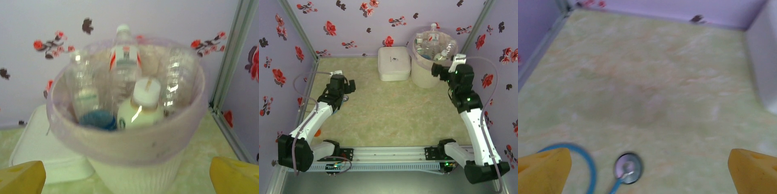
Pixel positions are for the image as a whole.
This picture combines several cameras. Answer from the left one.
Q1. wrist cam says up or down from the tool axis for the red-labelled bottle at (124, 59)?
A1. up

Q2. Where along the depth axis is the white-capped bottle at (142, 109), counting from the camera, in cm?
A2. 19.6

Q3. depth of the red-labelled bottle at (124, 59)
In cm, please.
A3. 31.6

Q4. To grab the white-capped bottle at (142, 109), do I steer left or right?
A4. right

